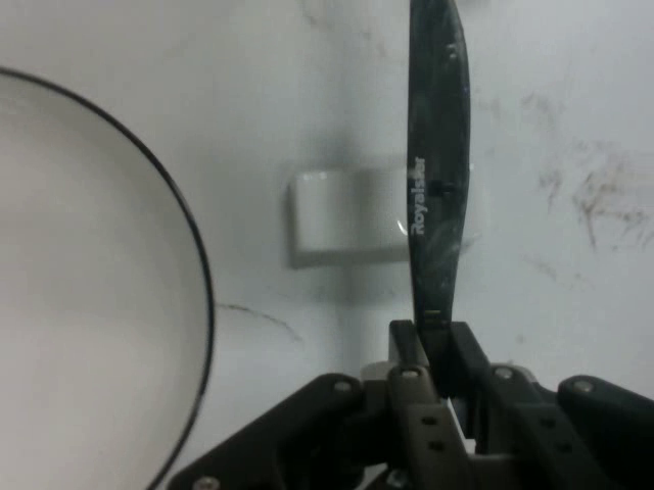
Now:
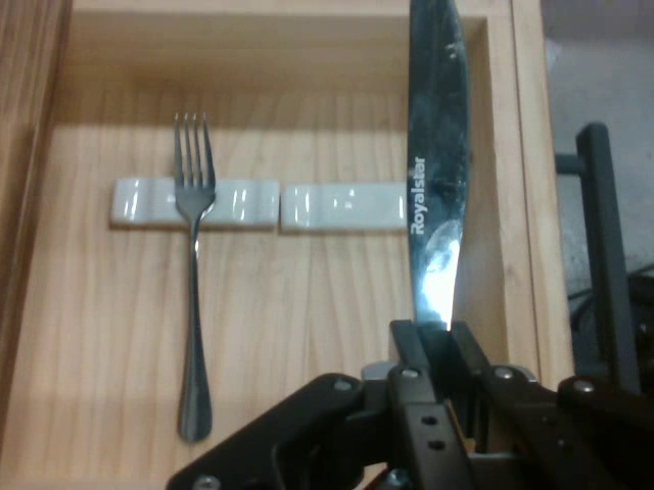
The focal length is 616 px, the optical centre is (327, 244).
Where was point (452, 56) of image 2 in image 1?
moved
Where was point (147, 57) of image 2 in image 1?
out of view
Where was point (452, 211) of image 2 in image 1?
moved
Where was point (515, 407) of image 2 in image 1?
on the gripper
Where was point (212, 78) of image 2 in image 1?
out of view
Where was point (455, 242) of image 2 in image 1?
moved
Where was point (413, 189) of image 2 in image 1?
moved
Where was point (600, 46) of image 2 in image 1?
out of view
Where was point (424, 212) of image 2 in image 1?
moved
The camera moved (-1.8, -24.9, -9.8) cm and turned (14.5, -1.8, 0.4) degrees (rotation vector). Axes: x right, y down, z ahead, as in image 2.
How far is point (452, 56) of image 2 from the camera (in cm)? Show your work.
In image 1: it moved, so can't triangulate
Depth by eye: about 17.4 cm
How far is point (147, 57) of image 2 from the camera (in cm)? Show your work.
In image 1: out of view, so can't triangulate
Depth by eye: about 43.1 cm
